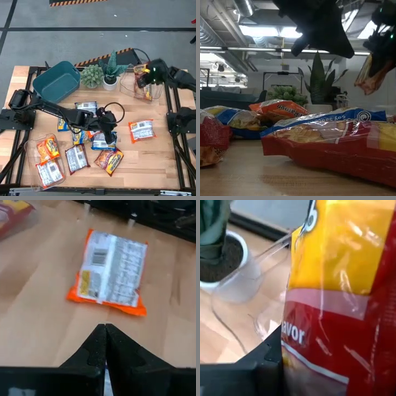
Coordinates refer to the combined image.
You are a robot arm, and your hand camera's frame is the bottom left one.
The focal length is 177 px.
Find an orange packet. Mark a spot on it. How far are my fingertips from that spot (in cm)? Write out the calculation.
Where the fingertips would meet: pixel (104, 330), depth ~ 11.0 cm
Orange packet: pixel (110, 274), depth ~ 27.3 cm
Forward = object depth - fingertip depth = 27.3 - 11.0 = 16.3 cm
Right of the fingertips ~ 2.5 cm
Down from the fingertips ~ -5.9 cm
Total distance = sqrt(forward**2 + right**2 + down**2) = sqrt(16.3**2 + 2.5**2 + (-5.9)**2) = 17.5 cm
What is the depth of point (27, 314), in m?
0.264
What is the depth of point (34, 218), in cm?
37.2
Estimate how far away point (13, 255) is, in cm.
31.6
